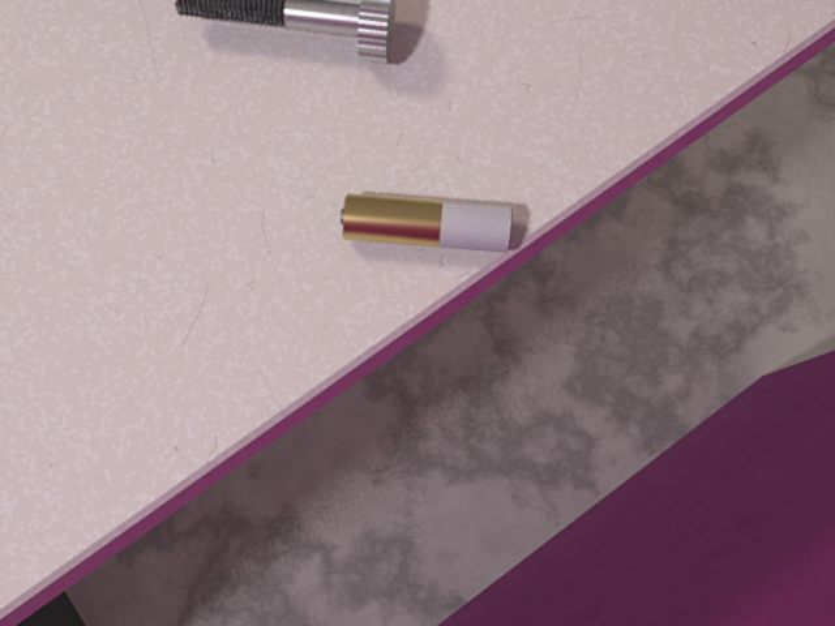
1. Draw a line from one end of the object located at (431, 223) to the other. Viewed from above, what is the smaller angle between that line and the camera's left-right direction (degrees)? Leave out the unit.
5
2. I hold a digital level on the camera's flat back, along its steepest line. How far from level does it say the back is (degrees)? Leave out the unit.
13
